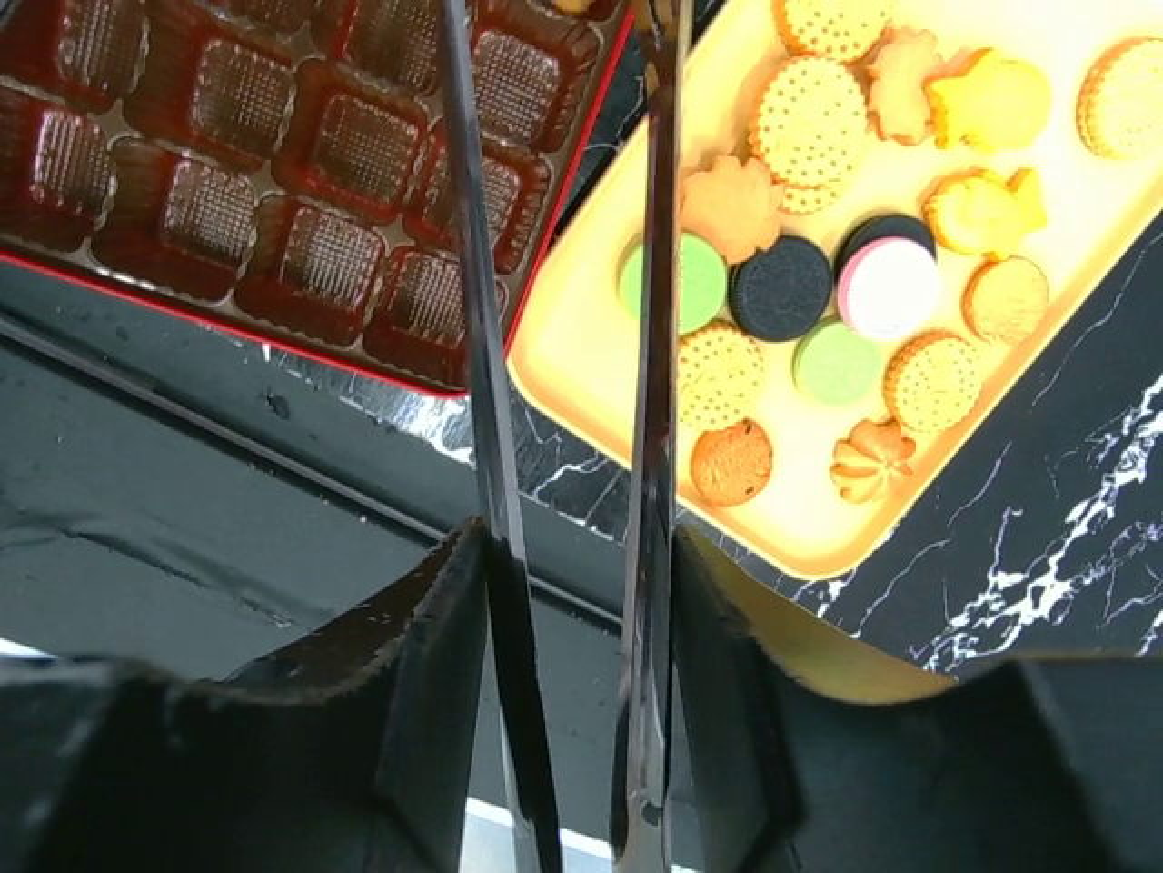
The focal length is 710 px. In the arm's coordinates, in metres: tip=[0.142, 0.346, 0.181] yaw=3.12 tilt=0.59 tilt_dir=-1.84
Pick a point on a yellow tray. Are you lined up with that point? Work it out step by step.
Yellow tray: pixel (575, 346)
Spot straight below the gripper: (522, 382)
Offset right in the picture ≈ 0.024 m
Offset up in the picture ≈ 0.014 m
Picture right, in the arm's axes = (cos(yaw), sin(yaw)) = (cos(3.12), sin(3.12)) = (-1.000, 0.022)
Picture up, in the arm's axes = (-sin(yaw), cos(yaw)) = (-0.022, -1.000)
Move = offset right * picture right + offset up * picture up = 0.024 * (-1.000, 0.022) + 0.014 * (-0.022, -1.000) = (-0.024, -0.013) m
New position = tip + move = (0.142, 0.346) + (-0.024, -0.013) = (0.118, 0.333) m
Length of the move = sqrt((-0.024)^2 + (-0.013)^2) = 0.027 m
Lined up (within 0.02 m)? 0.027 >= 0.02, so no
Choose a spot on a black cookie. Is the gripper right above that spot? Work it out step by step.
Black cookie: pixel (782, 290)
Spot straight below the gripper: (522, 382)
Offset right in the picture ≈ 0.112 m
Offset up in the picture ≈ 0.036 m
Picture right, in the arm's axes = (cos(yaw), sin(yaw)) = (cos(3.12), sin(3.12)) = (-1.000, 0.022)
Picture up, in the arm's axes = (-sin(yaw), cos(yaw)) = (-0.022, -1.000)
Move = offset right * picture right + offset up * picture up = 0.112 * (-1.000, 0.022) + 0.036 * (-0.022, -1.000) = (-0.113, -0.034) m
New position = tip + move = (0.142, 0.346) + (-0.113, -0.034) = (0.029, 0.312) m
Length of the move = sqrt((-0.113)^2 + (-0.034)^2) = 0.118 m
Lined up (within 0.02 m)? 0.118 >= 0.02, so no
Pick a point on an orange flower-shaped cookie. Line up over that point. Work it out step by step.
Orange flower-shaped cookie: pixel (733, 199)
Spot straight below the gripper: (522, 382)
Offset right in the picture ≈ 0.085 m
Offset up in the picture ≈ 0.073 m
Picture right, in the arm's axes = (cos(yaw), sin(yaw)) = (cos(3.12), sin(3.12)) = (-1.000, 0.022)
Picture up, in the arm's axes = (-sin(yaw), cos(yaw)) = (-0.022, -1.000)
Move = offset right * picture right + offset up * picture up = 0.085 * (-1.000, 0.022) + 0.073 * (-0.022, -1.000) = (-0.087, -0.071) m
New position = tip + move = (0.142, 0.346) + (-0.087, -0.071) = (0.055, 0.275) m
Length of the move = sqrt((-0.087)^2 + (-0.071)^2) = 0.112 m
Lined up already (within 0.02 m)? 0.112 >= 0.02, so no
